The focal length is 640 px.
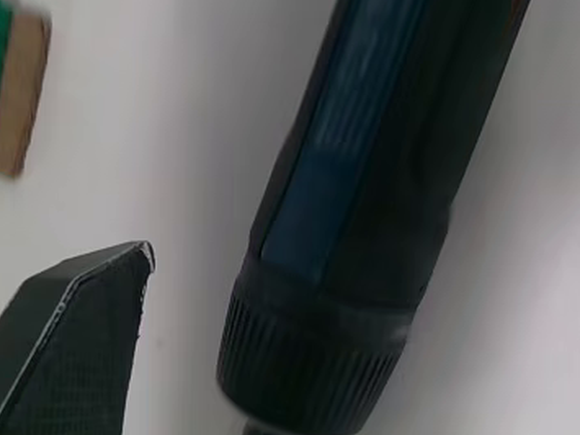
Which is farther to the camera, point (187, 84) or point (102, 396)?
point (187, 84)

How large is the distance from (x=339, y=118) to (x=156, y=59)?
0.085 m

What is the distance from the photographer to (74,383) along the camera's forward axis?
0.241 feet

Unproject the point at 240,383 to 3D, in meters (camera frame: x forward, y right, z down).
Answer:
(0.131, -0.010, 0.034)

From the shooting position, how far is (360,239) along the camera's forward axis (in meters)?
0.120

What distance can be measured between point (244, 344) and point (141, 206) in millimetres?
74

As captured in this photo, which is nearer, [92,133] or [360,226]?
[360,226]

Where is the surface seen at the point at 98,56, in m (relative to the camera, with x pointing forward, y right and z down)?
(0.190, -0.056, -0.047)

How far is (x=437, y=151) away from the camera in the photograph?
0.118 metres

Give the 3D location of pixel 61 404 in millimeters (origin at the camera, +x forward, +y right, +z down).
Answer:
(70, -25, 20)

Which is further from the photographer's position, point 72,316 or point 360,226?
point 360,226

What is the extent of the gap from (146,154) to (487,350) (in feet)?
0.356

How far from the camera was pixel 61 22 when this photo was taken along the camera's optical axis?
0.193m

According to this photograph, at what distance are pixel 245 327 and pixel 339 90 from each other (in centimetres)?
5.0

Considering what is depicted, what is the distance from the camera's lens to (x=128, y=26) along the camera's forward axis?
0.608 feet

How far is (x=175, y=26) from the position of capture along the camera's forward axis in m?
0.180

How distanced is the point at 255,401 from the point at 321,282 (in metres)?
0.029

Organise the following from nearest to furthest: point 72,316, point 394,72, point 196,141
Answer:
1. point 72,316
2. point 394,72
3. point 196,141

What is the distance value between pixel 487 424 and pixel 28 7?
0.174 m

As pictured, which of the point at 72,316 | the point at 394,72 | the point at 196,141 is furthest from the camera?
the point at 196,141

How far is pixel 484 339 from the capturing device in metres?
0.140

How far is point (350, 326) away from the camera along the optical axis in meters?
0.123

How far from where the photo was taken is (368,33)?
0.379 ft
